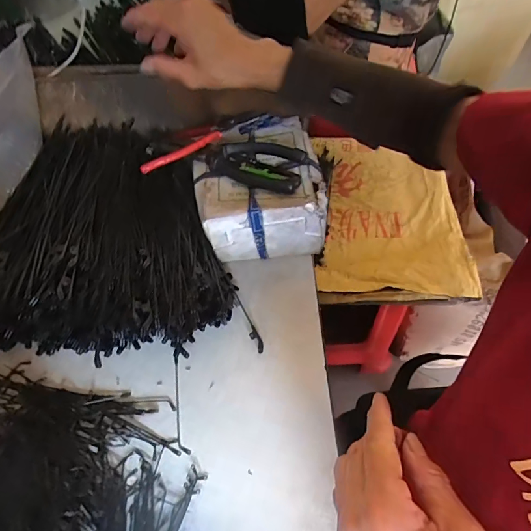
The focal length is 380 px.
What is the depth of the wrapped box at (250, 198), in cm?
42.4
